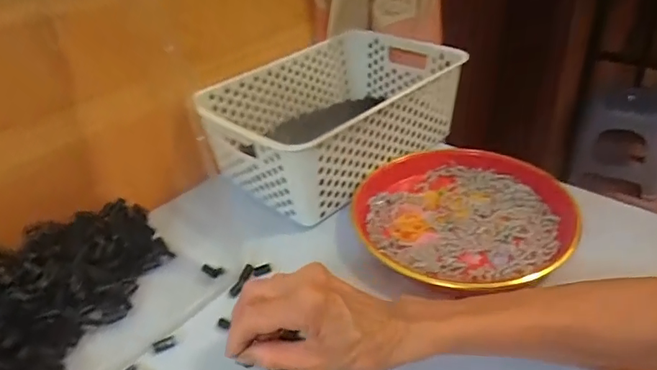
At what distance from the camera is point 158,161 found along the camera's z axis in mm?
557

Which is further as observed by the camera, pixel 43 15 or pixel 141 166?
pixel 141 166

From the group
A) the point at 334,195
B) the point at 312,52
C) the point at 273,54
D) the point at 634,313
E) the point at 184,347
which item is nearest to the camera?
the point at 634,313

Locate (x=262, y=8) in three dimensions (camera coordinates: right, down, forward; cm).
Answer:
(-11.5, -30.7, 85.0)

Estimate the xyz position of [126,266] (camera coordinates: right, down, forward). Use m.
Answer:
(-0.202, 0.081, 0.488)

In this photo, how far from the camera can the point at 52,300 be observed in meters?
0.436

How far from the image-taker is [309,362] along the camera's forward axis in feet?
1.080

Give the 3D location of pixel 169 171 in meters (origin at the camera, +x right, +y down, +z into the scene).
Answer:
(-0.185, -0.016, 0.571)

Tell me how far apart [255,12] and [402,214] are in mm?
532

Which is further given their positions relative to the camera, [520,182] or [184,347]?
[520,182]

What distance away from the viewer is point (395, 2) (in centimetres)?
65.4

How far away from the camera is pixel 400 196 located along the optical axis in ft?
1.826

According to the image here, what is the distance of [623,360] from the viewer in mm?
337

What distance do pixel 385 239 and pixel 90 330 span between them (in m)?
0.284

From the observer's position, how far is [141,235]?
52.2cm

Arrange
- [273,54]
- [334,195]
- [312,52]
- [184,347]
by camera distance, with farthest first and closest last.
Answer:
[273,54] → [312,52] → [334,195] → [184,347]

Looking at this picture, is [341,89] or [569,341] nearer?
[569,341]

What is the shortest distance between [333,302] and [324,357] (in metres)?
0.037

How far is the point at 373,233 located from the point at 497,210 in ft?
0.437

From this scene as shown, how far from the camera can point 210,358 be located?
0.408 meters

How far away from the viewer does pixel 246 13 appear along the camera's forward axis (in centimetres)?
90.5

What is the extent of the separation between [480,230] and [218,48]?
2.548ft

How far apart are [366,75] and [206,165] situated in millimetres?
293
